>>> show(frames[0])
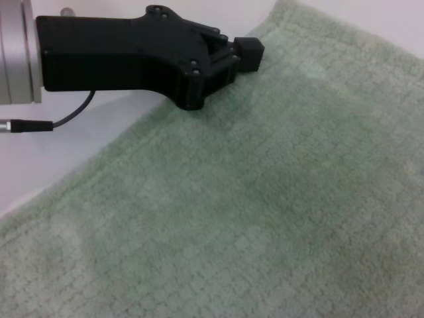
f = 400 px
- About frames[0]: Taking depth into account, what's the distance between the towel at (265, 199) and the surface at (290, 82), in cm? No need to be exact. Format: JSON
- {"value_cm": 9}
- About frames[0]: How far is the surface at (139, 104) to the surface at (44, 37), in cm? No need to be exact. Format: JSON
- {"value_cm": 10}
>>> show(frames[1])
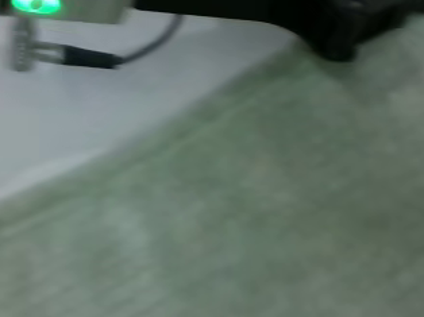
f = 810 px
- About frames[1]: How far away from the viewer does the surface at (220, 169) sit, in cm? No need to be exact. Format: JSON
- {"value_cm": 35}
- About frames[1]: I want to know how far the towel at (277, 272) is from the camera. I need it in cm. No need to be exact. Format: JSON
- {"value_cm": 32}
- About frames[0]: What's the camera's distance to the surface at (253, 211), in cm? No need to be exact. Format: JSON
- {"value_cm": 24}
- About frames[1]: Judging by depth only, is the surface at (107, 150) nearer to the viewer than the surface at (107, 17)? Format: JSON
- {"value": false}
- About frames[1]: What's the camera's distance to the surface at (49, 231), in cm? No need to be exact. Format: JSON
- {"value_cm": 35}
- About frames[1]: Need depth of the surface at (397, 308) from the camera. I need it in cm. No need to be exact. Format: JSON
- {"value_cm": 30}
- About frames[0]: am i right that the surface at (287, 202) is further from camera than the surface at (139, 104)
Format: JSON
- {"value": false}
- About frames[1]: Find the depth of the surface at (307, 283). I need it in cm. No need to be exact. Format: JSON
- {"value_cm": 31}
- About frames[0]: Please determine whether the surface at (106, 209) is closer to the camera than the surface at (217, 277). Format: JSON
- {"value": false}
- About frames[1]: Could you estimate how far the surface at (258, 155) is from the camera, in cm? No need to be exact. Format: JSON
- {"value_cm": 35}
